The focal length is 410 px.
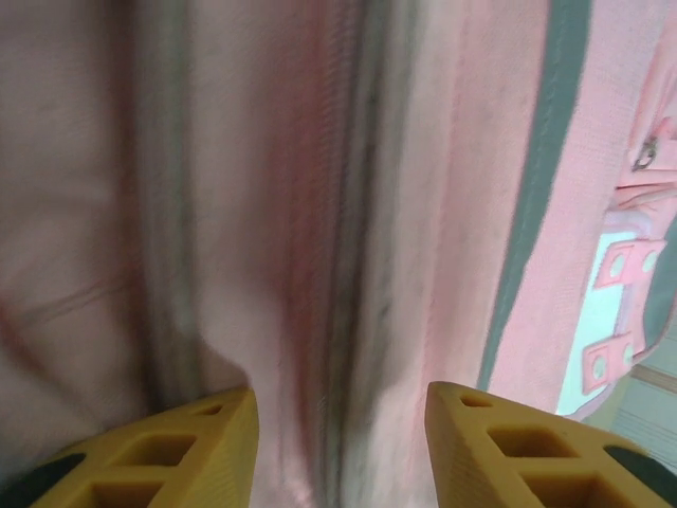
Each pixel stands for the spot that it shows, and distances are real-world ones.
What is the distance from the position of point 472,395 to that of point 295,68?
7.1cm

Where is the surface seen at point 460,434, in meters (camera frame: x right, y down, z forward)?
(0.021, 0.031, 0.068)

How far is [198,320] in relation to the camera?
3.13 inches

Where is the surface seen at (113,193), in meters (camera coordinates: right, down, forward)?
(-0.038, -0.010, 0.071)

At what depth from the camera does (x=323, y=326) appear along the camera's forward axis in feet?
0.305

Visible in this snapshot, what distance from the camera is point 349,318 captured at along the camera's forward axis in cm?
9.2

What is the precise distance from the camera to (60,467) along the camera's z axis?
61 mm

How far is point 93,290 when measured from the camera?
0.237 feet

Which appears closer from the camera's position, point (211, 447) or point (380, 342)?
point (211, 447)

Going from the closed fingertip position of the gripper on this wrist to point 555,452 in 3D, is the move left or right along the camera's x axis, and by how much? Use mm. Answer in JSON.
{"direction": "right", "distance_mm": 35}

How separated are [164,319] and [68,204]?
2.6 centimetres

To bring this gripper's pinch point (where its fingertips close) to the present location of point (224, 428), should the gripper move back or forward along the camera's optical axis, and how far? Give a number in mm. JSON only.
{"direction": "back", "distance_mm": 22}

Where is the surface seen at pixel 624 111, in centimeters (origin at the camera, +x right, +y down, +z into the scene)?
(11.1, -5.3, 15.6)

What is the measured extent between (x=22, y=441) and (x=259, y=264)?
0.048 metres

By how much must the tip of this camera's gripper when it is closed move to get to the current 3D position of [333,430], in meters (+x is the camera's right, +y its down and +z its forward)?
(-0.001, 0.010, 0.007)

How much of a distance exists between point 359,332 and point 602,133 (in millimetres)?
127

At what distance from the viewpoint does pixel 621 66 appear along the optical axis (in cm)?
14.6

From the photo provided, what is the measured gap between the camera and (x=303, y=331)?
0.093 meters

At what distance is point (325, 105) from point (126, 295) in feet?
0.168

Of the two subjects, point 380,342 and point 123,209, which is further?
point 380,342

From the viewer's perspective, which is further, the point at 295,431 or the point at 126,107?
the point at 295,431

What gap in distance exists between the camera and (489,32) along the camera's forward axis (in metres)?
0.099

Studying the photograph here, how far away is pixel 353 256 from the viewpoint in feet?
0.288

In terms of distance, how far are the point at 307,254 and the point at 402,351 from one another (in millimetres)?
34

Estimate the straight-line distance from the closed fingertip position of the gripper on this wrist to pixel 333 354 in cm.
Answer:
1.1
